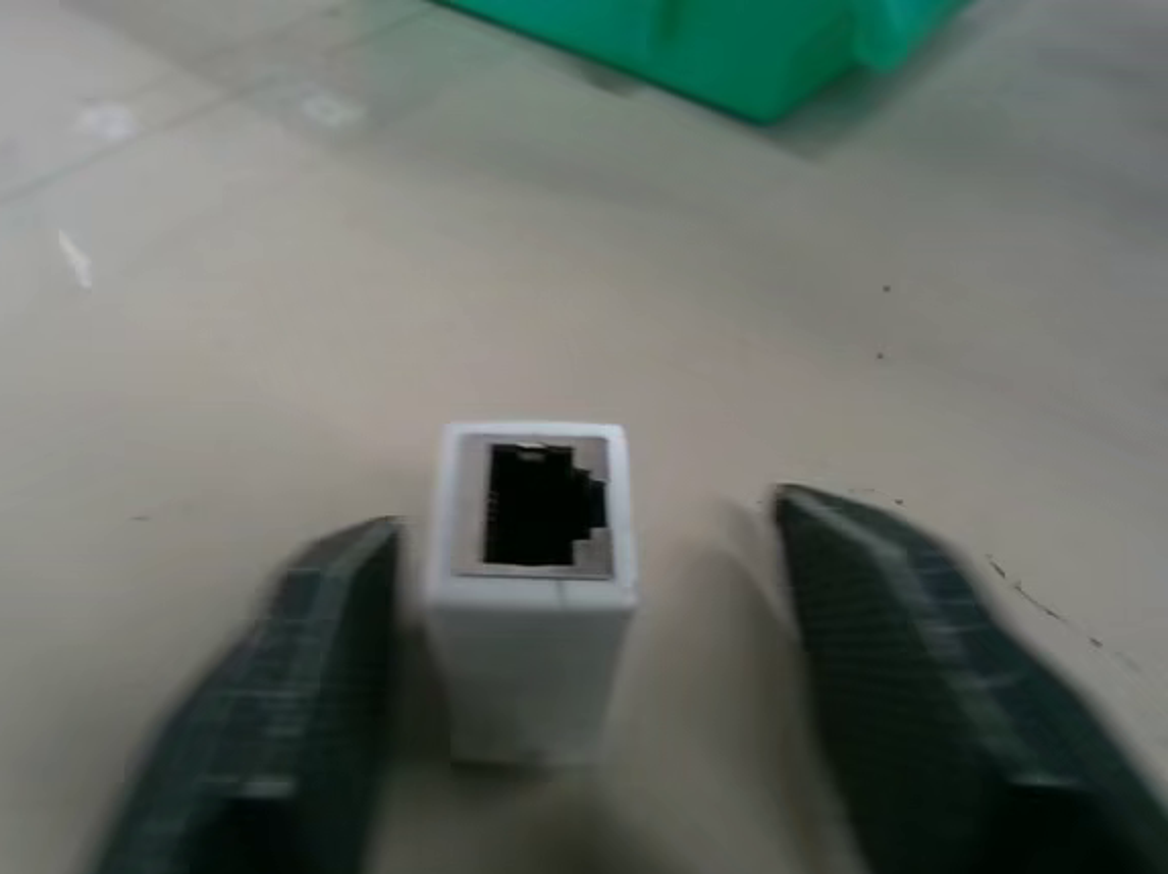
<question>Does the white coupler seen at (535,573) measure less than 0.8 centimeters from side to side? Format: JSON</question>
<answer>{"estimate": false}</answer>
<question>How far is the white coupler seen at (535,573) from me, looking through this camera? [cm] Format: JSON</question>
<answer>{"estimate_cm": 7.3}</answer>
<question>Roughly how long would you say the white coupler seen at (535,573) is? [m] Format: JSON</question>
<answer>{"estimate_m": 0.038}</answer>
